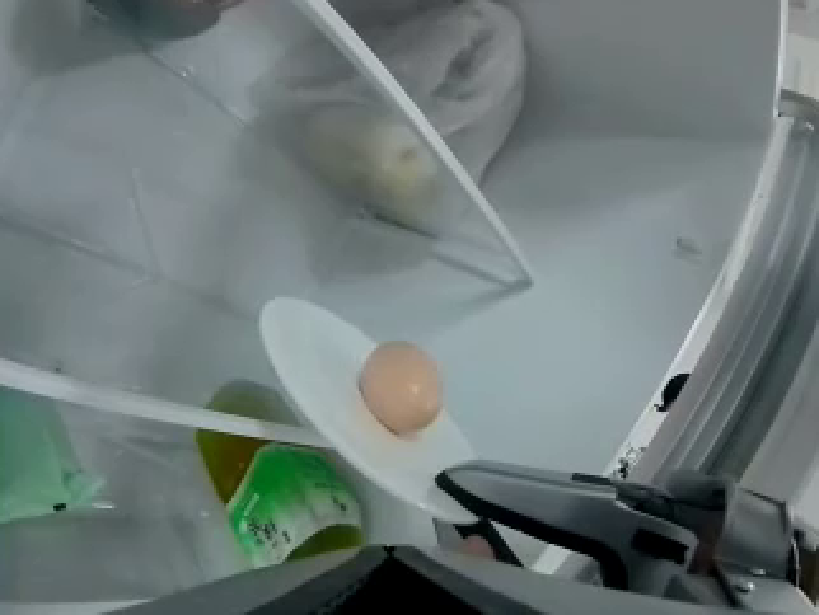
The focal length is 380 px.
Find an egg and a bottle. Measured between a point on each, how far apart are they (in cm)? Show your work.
Egg: pixel (400, 382), depth ≈ 18.6 cm
Bottle: pixel (291, 506), depth ≈ 30.5 cm
Offset in the image plane ≈ 14.4 cm
Depth offset = 30.5 - 18.6 = 11.9 cm
Distance = sqrt(offset in the image plane^2 + depth offset^2) = sqrt(14.4^2 + 11.9^2) = 18.7 cm
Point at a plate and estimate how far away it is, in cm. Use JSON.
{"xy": [314, 349], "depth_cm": 18.9}
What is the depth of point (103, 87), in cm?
26.1
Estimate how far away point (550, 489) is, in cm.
14.6
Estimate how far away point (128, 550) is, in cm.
40.1
